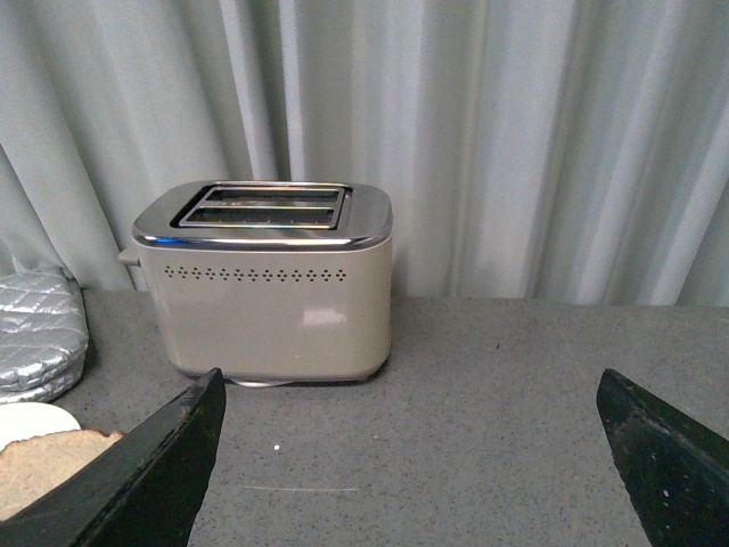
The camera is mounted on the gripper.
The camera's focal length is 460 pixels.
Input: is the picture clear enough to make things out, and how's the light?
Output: yeah, it's pretty sharp with soft, even lighting.
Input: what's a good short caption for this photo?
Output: cream toaster on a grey countertop
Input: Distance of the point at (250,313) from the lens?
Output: Approximately 44.0cm
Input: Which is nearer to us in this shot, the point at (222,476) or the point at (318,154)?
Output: The point at (222,476)
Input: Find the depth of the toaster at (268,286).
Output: Approximately 42.2cm
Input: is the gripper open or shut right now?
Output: it's open, with a wide gap between the two dark fingers.
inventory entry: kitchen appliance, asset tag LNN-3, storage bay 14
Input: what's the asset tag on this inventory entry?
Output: LNN-3
